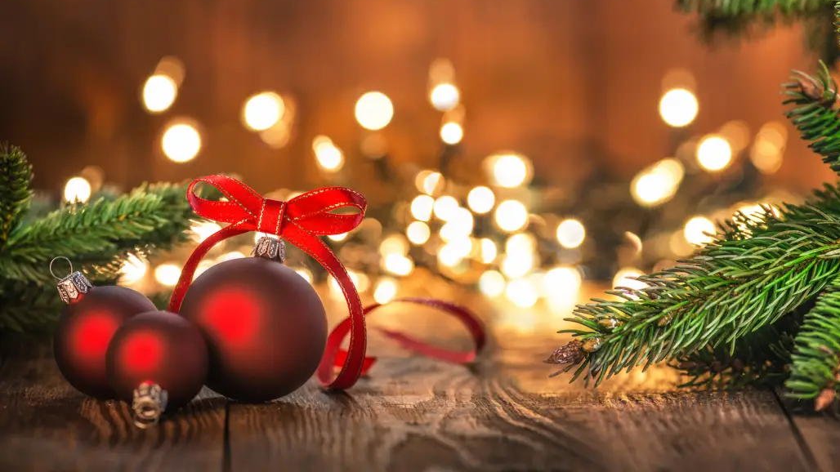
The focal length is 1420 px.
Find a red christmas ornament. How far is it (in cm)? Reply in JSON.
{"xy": [256, 325], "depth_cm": 59.0}
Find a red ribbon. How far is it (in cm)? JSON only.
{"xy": [306, 237], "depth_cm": 62.4}
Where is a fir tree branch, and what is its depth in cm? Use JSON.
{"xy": [726, 289], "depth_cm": 58.8}
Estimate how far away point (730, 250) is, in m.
0.603
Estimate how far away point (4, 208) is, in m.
0.641
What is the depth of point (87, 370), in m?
0.593
